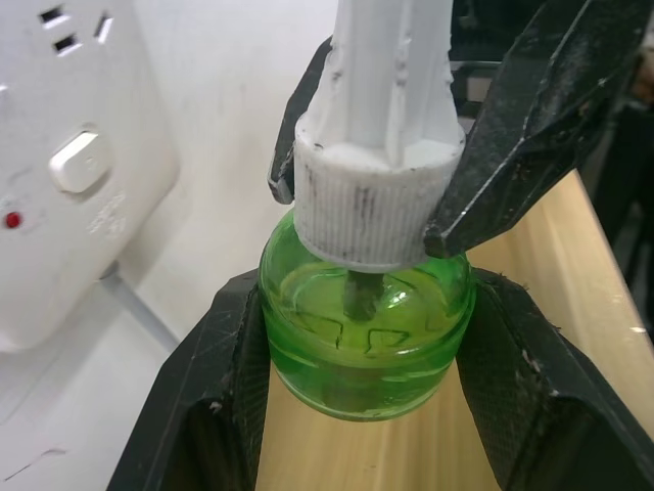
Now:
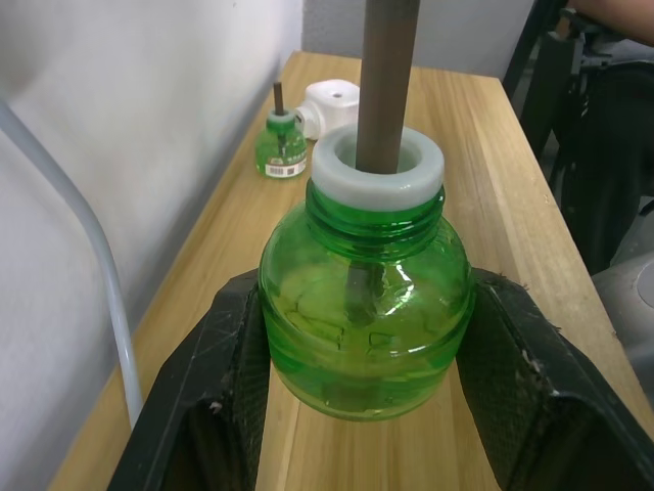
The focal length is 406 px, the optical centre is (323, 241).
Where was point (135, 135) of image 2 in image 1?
[228, 266]
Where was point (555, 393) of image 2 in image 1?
on the gripper
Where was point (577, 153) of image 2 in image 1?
out of view
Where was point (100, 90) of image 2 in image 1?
[205, 241]
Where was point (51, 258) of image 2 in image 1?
hidden
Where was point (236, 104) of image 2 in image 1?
hidden
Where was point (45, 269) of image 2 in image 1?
hidden
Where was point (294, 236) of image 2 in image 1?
on the gripper
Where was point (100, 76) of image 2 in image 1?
[206, 229]
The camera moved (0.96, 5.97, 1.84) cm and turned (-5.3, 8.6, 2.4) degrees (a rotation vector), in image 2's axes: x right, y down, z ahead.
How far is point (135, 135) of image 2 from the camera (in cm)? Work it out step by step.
Match in image 1: (228, 266)
Lens distortion: small
Corrected for the turn = (228, 266) rotated by (5.3, -8.6, -2.4) degrees = (162, 234)
Disparity in y = 234 - 135 = 99 px
Pixels from centre = 234 - 241 = -7 px
Depth = (focal length × move down - pixels from centre × move ahead) / disparity = (406 × 5.97 - (-7) × 1.84) / 99 = (2423.82 - (-12.88)) / 99 = 2436.7 / 99 = 24.6 cm
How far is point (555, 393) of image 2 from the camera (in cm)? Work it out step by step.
Match in image 1: it moves with the camera, so can't triangulate
Depth by eye ≈ 5.7 cm
